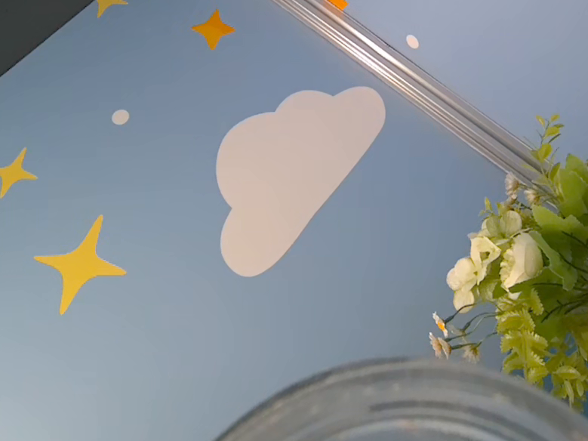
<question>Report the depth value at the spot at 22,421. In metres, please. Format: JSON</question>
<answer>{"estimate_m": 0.592}</answer>
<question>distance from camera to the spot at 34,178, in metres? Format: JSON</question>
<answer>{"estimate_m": 0.679}</answer>
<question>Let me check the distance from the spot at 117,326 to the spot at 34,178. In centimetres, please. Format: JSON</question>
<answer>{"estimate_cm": 20.2}</answer>
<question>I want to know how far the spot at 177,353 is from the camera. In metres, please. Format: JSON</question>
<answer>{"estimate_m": 0.610}</answer>
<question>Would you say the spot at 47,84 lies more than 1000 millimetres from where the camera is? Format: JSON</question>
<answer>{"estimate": false}</answer>
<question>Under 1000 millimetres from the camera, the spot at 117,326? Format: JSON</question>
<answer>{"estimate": true}</answer>
